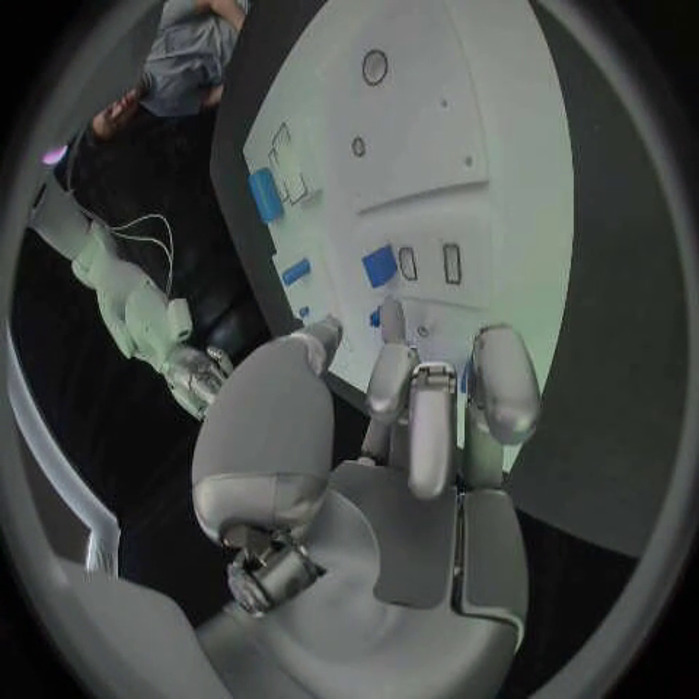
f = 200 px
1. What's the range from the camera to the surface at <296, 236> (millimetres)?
258 millimeters
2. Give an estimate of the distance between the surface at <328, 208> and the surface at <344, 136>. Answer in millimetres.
70 millimeters
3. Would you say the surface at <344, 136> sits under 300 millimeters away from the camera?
yep
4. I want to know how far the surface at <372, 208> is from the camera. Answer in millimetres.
155 millimeters
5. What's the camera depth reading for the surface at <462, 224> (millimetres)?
107 millimeters
